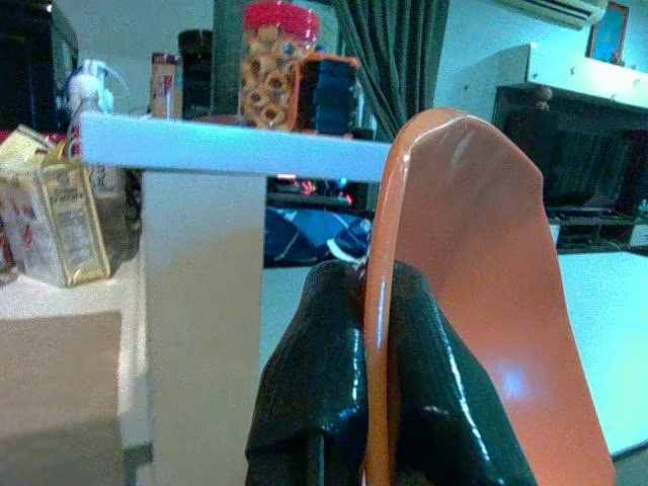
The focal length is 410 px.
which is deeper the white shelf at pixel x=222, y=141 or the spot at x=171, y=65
The spot at x=171, y=65
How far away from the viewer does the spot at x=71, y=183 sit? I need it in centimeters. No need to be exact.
56 centimeters
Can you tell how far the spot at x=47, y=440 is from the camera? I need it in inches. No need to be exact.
12 inches
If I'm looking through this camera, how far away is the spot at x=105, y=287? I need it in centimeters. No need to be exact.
58 centimeters
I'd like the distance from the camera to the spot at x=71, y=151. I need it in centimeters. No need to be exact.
56 centimeters
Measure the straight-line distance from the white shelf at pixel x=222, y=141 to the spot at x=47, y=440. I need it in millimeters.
260 millimeters
